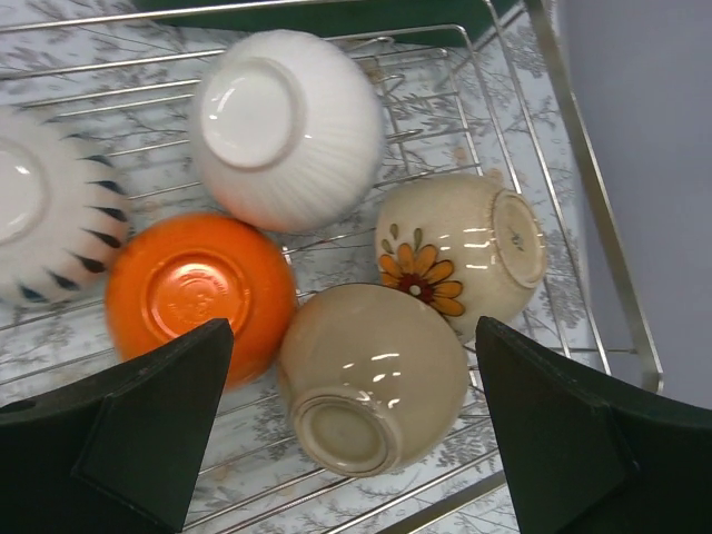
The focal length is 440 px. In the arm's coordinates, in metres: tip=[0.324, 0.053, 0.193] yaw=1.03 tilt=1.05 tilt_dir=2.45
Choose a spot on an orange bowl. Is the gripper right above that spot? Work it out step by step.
Orange bowl: at (198, 267)
Where the gripper would land: (317, 331)
Offset right in the image ≈ -0.061 m
Offset up in the image ≈ 0.033 m
Image right, in the arm's axes = (cos(yaw), sin(yaw)) = (cos(1.03), sin(1.03)) = (0.515, 0.857)
Image up, in the arm's axes = (-sin(yaw), cos(yaw)) = (-0.857, 0.515)
Move = offset right · image right + offset up · image up = -0.061 · (0.515, 0.857) + 0.033 · (-0.857, 0.515) = (-0.060, -0.035) m
Target = tip + move = (0.324, 0.053) + (-0.060, -0.035) = (0.264, 0.018) m
Distance to move = √((-0.060)² + (-0.035)²) = 0.069 m
Lined up (within 0.02 m)? 0.069 ≥ 0.02, so no
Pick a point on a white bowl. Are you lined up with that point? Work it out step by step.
White bowl: at (287, 138)
Where the gripper would land: (317, 331)
Offset right in the image ≈ -0.019 m
Offset up in the image ≈ 0.092 m
Image right, in the arm's axes = (cos(yaw), sin(yaw)) = (cos(1.03), sin(1.03)) = (0.515, 0.857)
Image up, in the arm's axes = (-sin(yaw), cos(yaw)) = (-0.857, 0.515)
Move = offset right · image right + offset up · image up = -0.019 · (0.515, 0.857) + 0.092 · (-0.857, 0.515) = (-0.089, 0.031) m
Target = tip + move = (0.324, 0.053) + (-0.089, 0.031) = (0.235, 0.084) m
Distance to move = √((-0.089)² + 0.031²) = 0.094 m
Lined up (within 0.02 m)? 0.094 ≥ 0.02, so no
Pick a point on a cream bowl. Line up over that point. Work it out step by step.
Cream bowl: at (458, 238)
Where the gripper would land: (317, 331)
Offset right in the image ≈ 0.075 m
Offset up in the image ≈ 0.050 m
Image right, in the arm's axes = (cos(yaw), sin(yaw)) = (cos(1.03), sin(1.03)) = (0.515, 0.857)
Image up, in the arm's axes = (-sin(yaw), cos(yaw)) = (-0.857, 0.515)
Move = offset right · image right + offset up · image up = 0.075 · (0.515, 0.857) + 0.050 · (-0.857, 0.515) = (-0.004, 0.090) m
Target = tip + move = (0.324, 0.053) + (-0.004, 0.090) = (0.320, 0.143) m
Distance to move = √((-0.004)² + 0.090²) = 0.090 m
Lined up before the move (within 0.02 m)? 0.090 ≥ 0.02, so no
